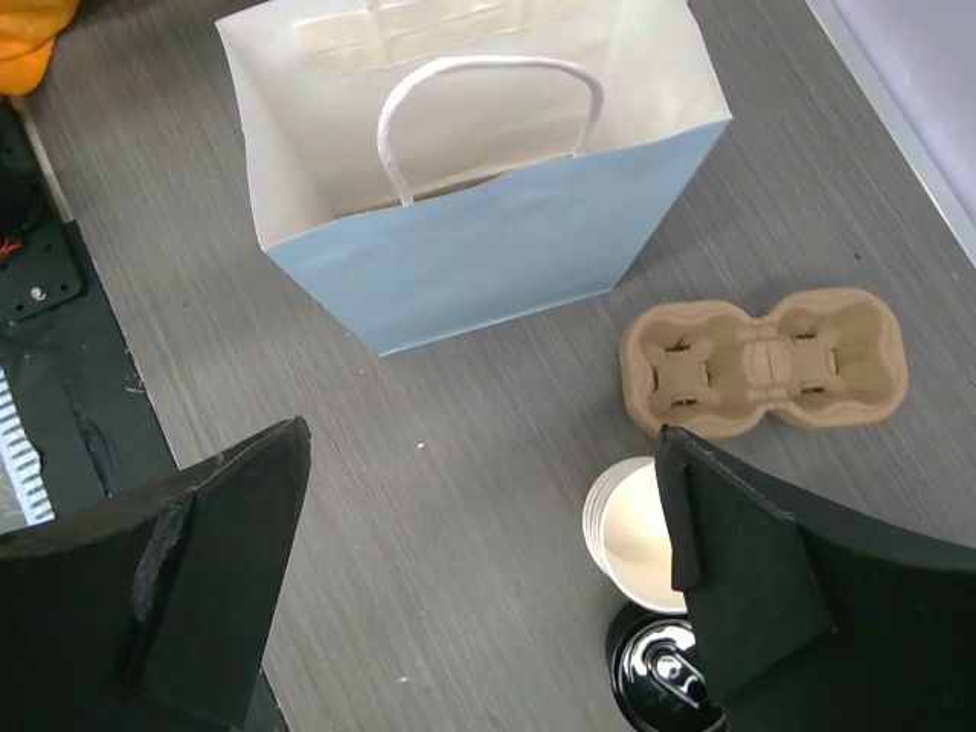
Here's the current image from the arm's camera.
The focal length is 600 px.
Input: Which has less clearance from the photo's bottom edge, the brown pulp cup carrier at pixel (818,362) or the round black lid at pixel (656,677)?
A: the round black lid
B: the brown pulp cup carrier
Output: A
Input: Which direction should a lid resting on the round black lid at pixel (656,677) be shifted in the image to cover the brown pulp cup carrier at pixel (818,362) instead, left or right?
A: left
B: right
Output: B
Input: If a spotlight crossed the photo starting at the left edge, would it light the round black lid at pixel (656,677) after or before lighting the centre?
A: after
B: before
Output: A
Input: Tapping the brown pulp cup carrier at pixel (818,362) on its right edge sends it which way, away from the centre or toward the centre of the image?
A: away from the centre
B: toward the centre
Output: B
